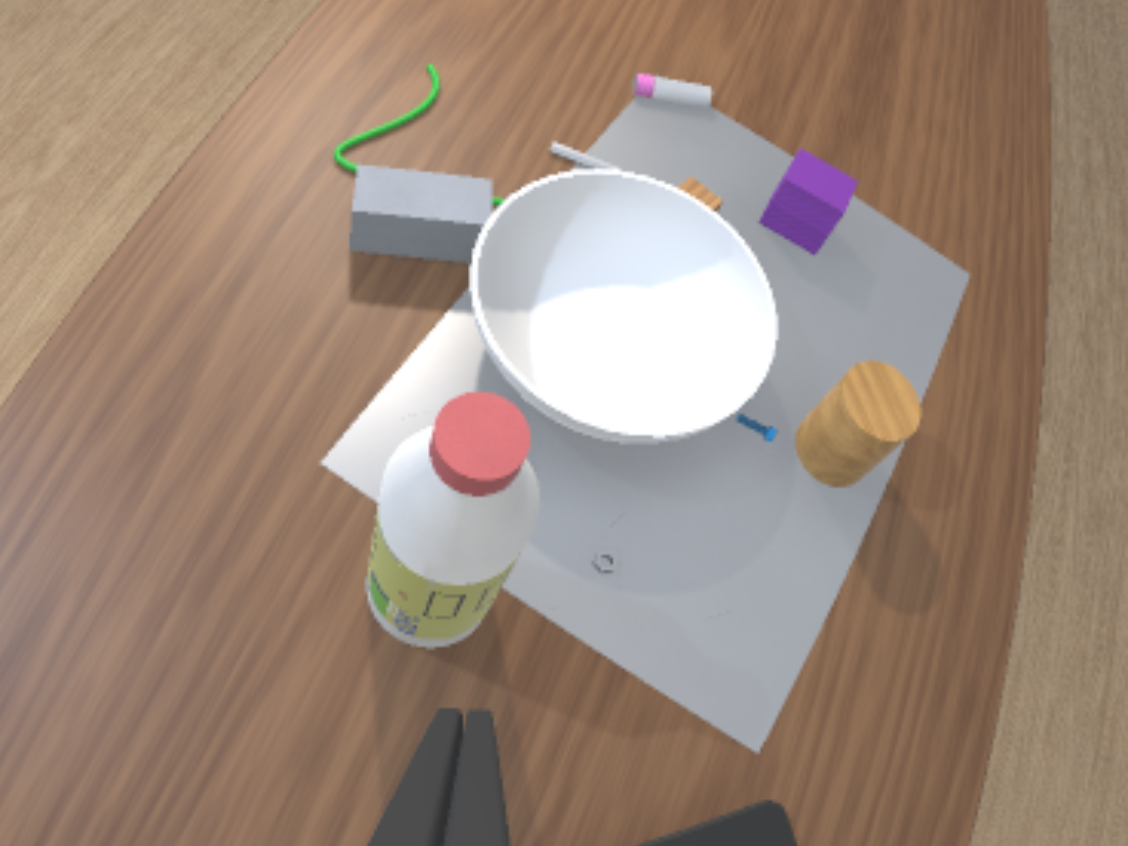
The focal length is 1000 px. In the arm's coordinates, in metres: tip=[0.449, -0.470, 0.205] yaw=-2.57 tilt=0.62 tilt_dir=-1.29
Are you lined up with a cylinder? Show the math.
Cylinder: pixel (856, 424)
Where the gripper would land if lowered vertically: (375, 836)
Gap right in the image ≈ 0.213 m
Gap up in the image ≈ 0.187 m
Image right, in the arm's axes = (cos(yaw), sin(yaw)) = (cos(-2.57), sin(-2.57)) = (-0.841, -0.541)
Image up, in the arm's axes = (-sin(yaw), cos(yaw)) = (0.541, -0.841)
Move = gap right * image right + gap up * image up = 0.213 * (-0.841, -0.541) + 0.187 * (0.541, -0.841) = (-0.078, -0.272) m
Target = tip + move = (0.449, -0.470) + (-0.078, -0.272) = (0.371, -0.742) m
Length of the move = sqrt((-0.078)^2 + (-0.272)^2) = 0.283 m
Lined up (within 0.02 m)? 0.283 >= 0.02, so no
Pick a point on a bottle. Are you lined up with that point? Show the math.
Bottle: pixel (452, 519)
Where the gripper would land if lowered vertically: (375, 836)
Gap right in the image ≈ 0.013 m
Gap up in the image ≈ 0.095 m
Image right, in the arm's axes = (cos(yaw), sin(yaw)) = (cos(-2.57), sin(-2.57)) = (-0.841, -0.541)
Image up, in the arm's axes = (-sin(yaw), cos(yaw)) = (0.541, -0.841)
Move = gap right * image right + gap up * image up = 0.013 * (-0.841, -0.541) + 0.095 * (0.541, -0.841) = (0.040, -0.087) m
Target = tip + move = (0.449, -0.470) + (0.040, -0.087) = (0.489, -0.557) m
Length of the move = sqrt(0.040^2 + (-0.087)^2) = 0.096 m
Lined up (within 0.02 m)? 0.096 >= 0.02, so no
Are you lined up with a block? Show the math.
Block: pixel (418, 213)
Where the gripper would land if lowered vertically: (375, 836)
Gap right in the image ≈ 0.000 m
Gap up in the image ≈ 0.296 m
Image right, in the arm's axes = (cos(yaw), sin(yaw)) = (cos(-2.57), sin(-2.57)) = (-0.841, -0.541)
Image up, in the arm's axes = (-sin(yaw), cos(yaw)) = (0.541, -0.841)
Move = gap right * image right + gap up * image up = 0.000 * (-0.841, -0.541) + 0.296 * (0.541, -0.841) = (0.160, -0.249) m
Target = tip + move = (0.449, -0.470) + (0.160, -0.249) = (0.609, -0.719) m
Length of the move = sqrt(0.160^2 + (-0.249)^2) = 0.296 m
Lined up (within 0.02 m)? 0.296 >= 0.02, so no
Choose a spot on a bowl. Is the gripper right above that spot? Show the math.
Bowl: pixel (620, 304)
Where the gripper would land if lowered vertically: (375, 836)
Gap right in the image ≈ 0.113 m
Gap up in the image ≈ 0.273 m
Image right, in the arm's axes = (cos(yaw), sin(yaw)) = (cos(-2.57), sin(-2.57)) = (-0.841, -0.541)
Image up, in the arm's axes = (-sin(yaw), cos(yaw)) = (0.541, -0.841)
Move = gap right * image right + gap up * image up = 0.113 * (-0.841, -0.541) + 0.273 * (0.541, -0.841) = (0.053, -0.291) m
Target = tip + move = (0.449, -0.470) + (0.053, -0.291) = (0.502, -0.761) m
Length of the move = sqrt(0.053^2 + (-0.291)^2) = 0.296 m
Lined up (within 0.02 m)? 0.296 >= 0.02, so no
